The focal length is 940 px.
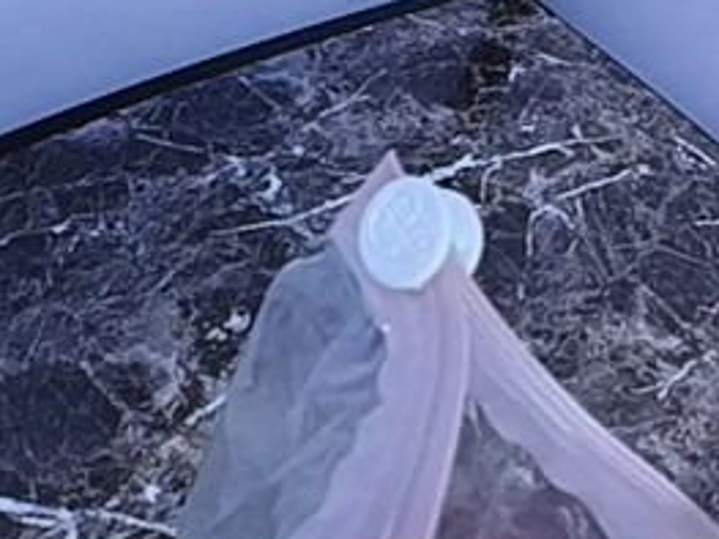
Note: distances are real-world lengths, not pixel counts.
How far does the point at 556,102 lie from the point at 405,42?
0.397 ft

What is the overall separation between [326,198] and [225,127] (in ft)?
0.27

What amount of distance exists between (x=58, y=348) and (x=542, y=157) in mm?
359

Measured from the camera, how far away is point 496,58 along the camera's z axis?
0.71 m

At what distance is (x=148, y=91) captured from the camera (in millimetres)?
592

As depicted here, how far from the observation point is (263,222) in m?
0.53

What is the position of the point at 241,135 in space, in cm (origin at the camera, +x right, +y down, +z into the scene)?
(-7.2, -8.3, 57.3)

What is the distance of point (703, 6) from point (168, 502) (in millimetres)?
620

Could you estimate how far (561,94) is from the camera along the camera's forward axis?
0.71m

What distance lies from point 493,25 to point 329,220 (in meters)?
0.29

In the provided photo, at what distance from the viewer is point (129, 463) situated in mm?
406

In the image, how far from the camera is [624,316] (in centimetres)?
55.5

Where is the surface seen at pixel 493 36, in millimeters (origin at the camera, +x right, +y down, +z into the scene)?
(107, -187, 735)

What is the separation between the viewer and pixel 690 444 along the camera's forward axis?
0.50m

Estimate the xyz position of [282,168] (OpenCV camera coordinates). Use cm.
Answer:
(-4.6, -6.1, 56.4)

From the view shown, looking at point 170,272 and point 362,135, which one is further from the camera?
point 362,135

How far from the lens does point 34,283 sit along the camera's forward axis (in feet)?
1.50

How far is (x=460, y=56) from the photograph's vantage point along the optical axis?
701 millimetres

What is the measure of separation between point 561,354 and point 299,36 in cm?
30.3
